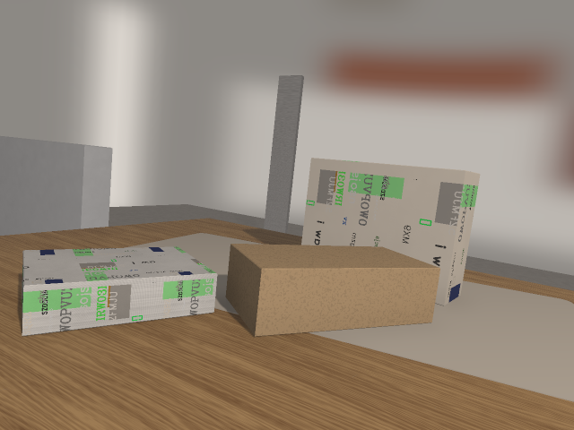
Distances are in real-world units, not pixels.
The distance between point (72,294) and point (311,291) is 20.6 centimetres.
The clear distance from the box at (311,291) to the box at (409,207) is 2.8 centimetres.
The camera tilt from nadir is 83 degrees.
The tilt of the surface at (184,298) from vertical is 0 degrees.
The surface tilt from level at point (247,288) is 90 degrees.
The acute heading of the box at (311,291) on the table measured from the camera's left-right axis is 23 degrees.
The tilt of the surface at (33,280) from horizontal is 1 degree.
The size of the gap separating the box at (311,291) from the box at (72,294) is 2.3 centimetres.
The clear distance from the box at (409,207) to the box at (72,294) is 22.0 centimetres.
